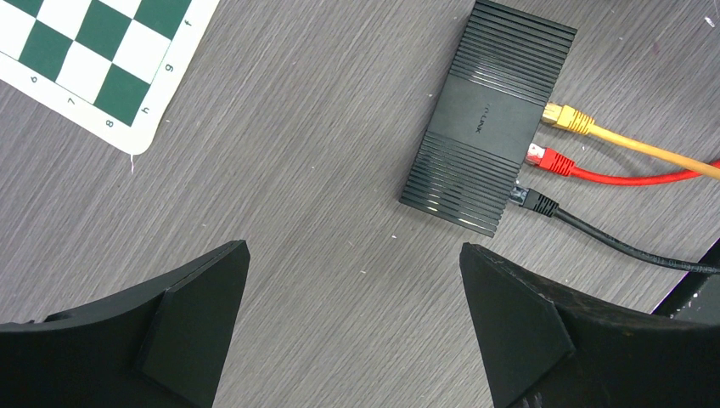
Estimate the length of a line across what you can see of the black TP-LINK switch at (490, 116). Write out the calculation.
Actual size ≈ 6.4 cm
Endpoints: (439, 96), (533, 134)
Size in the image = sqrt((533 - 439)^2 + (134 - 96)^2) = 101 px
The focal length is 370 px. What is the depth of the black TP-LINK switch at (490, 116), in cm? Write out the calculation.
Distance from the camera = focal length * actual size / size in the image = 370 * 6.4 / 101 = 23.4 cm
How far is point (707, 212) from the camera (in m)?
0.24
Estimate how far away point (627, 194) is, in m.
0.25
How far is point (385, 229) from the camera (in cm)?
26.8
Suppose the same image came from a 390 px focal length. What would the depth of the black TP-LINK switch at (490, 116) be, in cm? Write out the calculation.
Distance from the camera = focal length * actual size / size in the image = 390 * 6.4 / 101 = 24.7 cm
